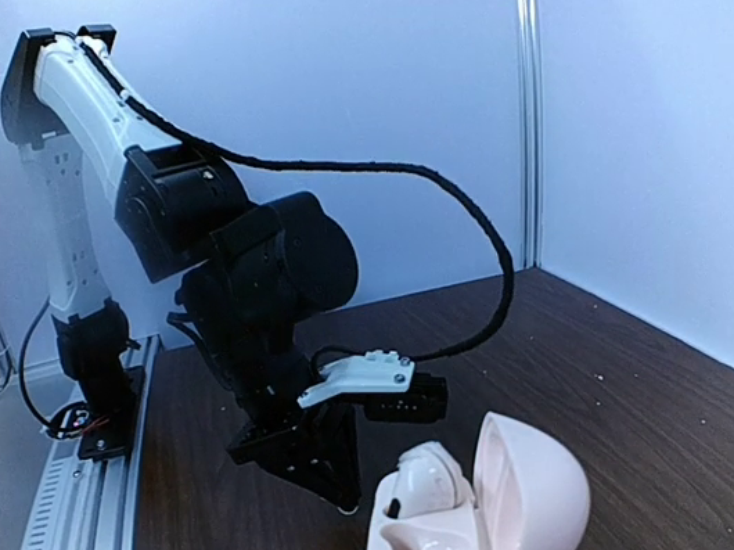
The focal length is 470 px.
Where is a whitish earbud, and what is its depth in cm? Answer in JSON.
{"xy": [428, 480], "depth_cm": 8.7}
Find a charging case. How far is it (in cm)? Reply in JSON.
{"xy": [517, 525], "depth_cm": 6.6}
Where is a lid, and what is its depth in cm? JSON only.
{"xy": [529, 484], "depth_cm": 7.0}
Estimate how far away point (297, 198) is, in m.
0.249
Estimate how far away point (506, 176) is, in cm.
86.2
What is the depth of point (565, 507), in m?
0.068
